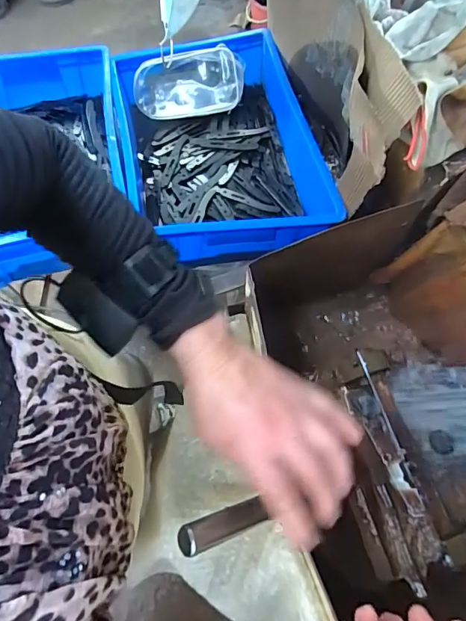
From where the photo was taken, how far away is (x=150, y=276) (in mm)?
333

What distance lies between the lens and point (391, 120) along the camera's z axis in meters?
0.441

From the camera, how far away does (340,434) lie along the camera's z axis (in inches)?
13.95

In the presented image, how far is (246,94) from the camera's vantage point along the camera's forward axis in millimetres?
776

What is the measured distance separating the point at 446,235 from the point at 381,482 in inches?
10.18

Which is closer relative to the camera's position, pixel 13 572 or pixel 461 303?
pixel 13 572

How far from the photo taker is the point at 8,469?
0.194m

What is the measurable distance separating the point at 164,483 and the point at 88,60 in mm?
702

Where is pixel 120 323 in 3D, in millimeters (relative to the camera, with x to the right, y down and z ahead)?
(-89, 6, 330)

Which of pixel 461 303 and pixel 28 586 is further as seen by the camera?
pixel 461 303

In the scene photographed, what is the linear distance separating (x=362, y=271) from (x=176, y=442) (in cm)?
33.0

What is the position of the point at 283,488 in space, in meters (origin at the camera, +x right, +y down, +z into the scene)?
(0.034, 0.120, 0.331)

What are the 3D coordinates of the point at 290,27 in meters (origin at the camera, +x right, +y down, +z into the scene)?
(0.095, -0.466, 0.619)

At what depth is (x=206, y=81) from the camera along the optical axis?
0.703 metres

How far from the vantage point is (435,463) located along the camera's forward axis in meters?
0.572

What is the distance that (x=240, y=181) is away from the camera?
716 mm

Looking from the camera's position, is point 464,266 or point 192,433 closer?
point 464,266

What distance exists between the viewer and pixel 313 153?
63.6 centimetres

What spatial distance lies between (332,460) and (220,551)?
272mm

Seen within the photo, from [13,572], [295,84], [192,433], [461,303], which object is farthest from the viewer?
[295,84]

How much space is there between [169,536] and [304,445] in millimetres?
304

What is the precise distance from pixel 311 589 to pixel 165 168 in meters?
0.600

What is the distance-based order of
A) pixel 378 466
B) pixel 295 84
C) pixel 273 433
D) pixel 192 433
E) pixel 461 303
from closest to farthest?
pixel 273 433, pixel 378 466, pixel 461 303, pixel 192 433, pixel 295 84
